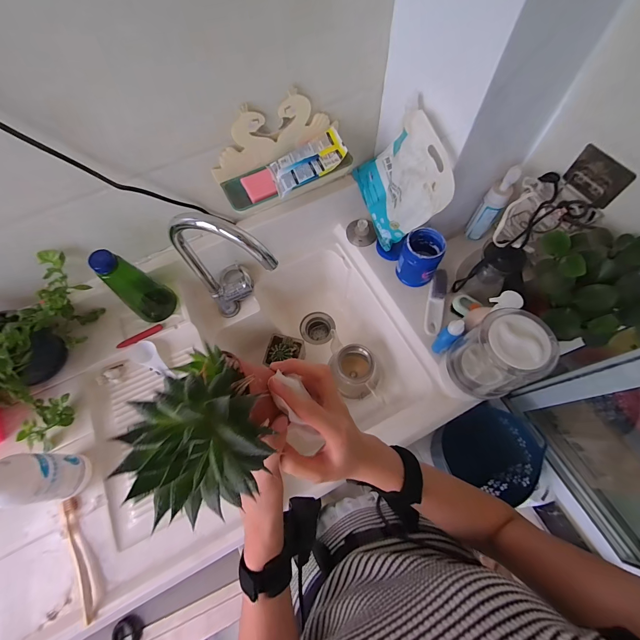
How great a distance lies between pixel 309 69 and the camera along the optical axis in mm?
522

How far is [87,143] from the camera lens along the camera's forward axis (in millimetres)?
452

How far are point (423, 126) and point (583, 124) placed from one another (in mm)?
293

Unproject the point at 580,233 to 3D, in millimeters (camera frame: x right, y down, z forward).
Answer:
(468, -156, 539)

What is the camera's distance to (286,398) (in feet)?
0.81

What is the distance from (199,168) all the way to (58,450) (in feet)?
1.95

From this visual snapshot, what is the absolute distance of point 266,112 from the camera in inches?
21.41

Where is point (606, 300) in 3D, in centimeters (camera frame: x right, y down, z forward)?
(48.0, -3.2, 50.1)

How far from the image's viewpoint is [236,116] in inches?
20.47

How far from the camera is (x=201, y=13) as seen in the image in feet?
1.39

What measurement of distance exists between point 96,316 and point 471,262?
2.862 ft

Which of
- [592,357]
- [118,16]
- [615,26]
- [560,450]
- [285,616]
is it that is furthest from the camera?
[560,450]

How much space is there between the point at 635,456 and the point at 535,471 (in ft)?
1.21

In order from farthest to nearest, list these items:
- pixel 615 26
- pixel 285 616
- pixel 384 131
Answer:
pixel 384 131 → pixel 615 26 → pixel 285 616

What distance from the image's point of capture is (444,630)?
22.7 centimetres

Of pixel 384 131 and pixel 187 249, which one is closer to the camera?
pixel 187 249

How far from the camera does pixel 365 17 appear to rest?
19.61 inches

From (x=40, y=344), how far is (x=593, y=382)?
1.92 meters

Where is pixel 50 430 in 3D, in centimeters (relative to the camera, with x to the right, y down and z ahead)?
(-51.8, 21.3, 57.6)

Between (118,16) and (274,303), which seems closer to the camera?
(118,16)

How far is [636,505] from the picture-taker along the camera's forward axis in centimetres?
117.6

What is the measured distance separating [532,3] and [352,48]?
0.30m

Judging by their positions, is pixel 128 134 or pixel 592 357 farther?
pixel 592 357
